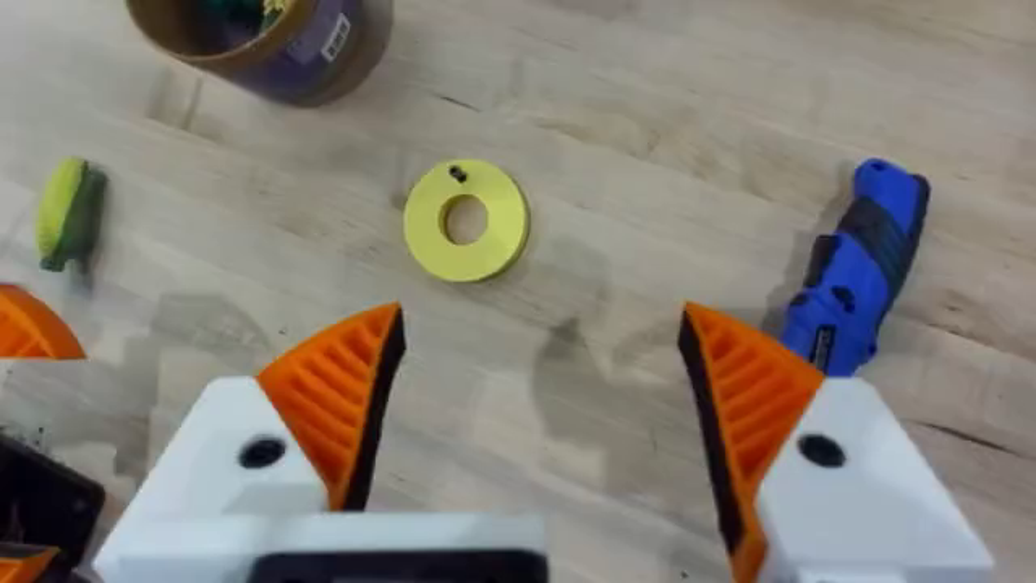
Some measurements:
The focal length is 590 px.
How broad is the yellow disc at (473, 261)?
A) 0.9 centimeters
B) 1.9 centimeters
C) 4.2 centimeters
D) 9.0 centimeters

D

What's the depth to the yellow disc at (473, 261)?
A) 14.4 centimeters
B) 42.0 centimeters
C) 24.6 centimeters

B

